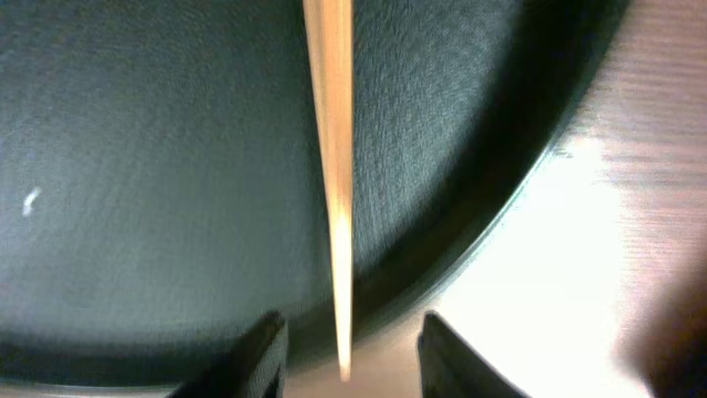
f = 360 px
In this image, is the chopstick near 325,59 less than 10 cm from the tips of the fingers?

Yes

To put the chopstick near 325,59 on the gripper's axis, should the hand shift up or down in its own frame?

Up

